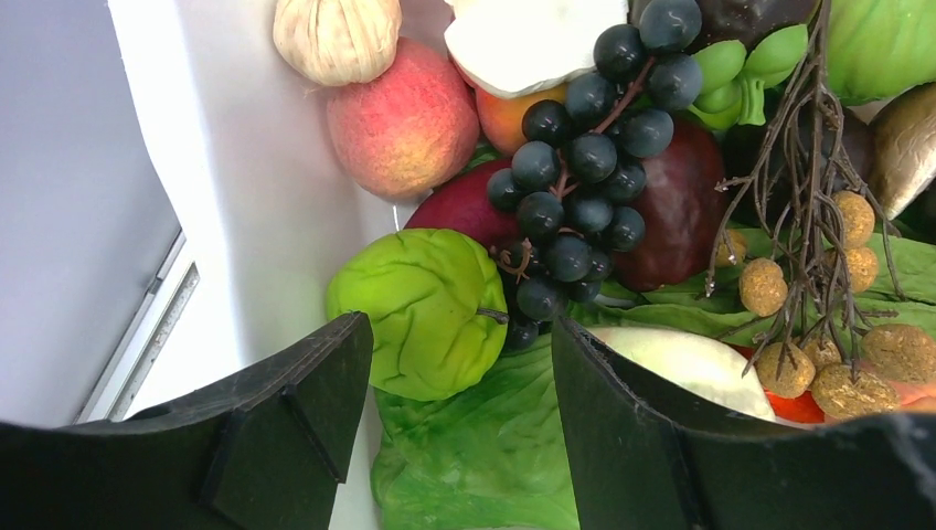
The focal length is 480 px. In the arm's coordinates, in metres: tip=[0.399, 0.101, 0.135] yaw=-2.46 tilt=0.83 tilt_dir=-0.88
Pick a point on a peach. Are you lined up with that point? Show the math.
Peach: at (404, 129)
Where the gripper would land, going straight down: (462, 314)
Error right in the picture: about -0.027 m
Error up in the picture: about 0.072 m
Picture right, in the arm's axes = (cos(yaw), sin(yaw)) = (cos(-2.46), sin(-2.46)) = (-0.777, -0.630)
Picture up, in the arm's axes = (-sin(yaw), cos(yaw)) = (0.630, -0.777)
Move = error right * picture right + error up * picture up = -0.027 * (-0.777, -0.630) + 0.072 * (0.630, -0.777) = (0.066, -0.039) m
New position = tip + move = (0.399, 0.101) + (0.066, -0.039) = (0.465, 0.062) m
Distance to move = sqrt(0.066^2 + (-0.039)^2) = 0.077 m
Lined up (within 0.02 m)? 0.077 >= 0.02, so no
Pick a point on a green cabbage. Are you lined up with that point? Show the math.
Green cabbage: at (882, 30)
Where the gripper would land, going straight down: (462, 314)
Error right in the picture: about 0.156 m
Error up in the picture: about 0.105 m
Picture right, in the arm's axes = (cos(yaw), sin(yaw)) = (cos(-2.46), sin(-2.46)) = (-0.777, -0.630)
Picture up, in the arm's axes = (-sin(yaw), cos(yaw)) = (0.630, -0.777)
Move = error right * picture right + error up * picture up = 0.156 * (-0.777, -0.630) + 0.105 * (0.630, -0.777) = (-0.055, -0.180) m
New position = tip + move = (0.399, 0.101) + (-0.055, -0.180) = (0.344, -0.079) m
Distance to move = sqrt((-0.055)^2 + (-0.180)^2) = 0.188 m
Lined up (within 0.02 m)? 0.188 >= 0.02, so no
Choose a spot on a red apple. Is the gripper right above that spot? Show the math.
Red apple: at (680, 204)
Where the gripper would land, going straight down: (462, 314)
Error right in the picture: about 0.087 m
Error up in the picture: about 0.041 m
Picture right, in the arm's axes = (cos(yaw), sin(yaw)) = (cos(-2.46), sin(-2.46)) = (-0.777, -0.630)
Picture up, in the arm's axes = (-sin(yaw), cos(yaw)) = (0.630, -0.777)
Move = error right * picture right + error up * picture up = 0.087 * (-0.777, -0.630) + 0.041 * (0.630, -0.777) = (-0.042, -0.087) m
New position = tip + move = (0.399, 0.101) + (-0.042, -0.087) = (0.357, 0.014) m
Distance to move = sqrt((-0.042)^2 + (-0.087)^2) = 0.097 m
Lined up (within 0.02 m)? 0.097 >= 0.02, so no
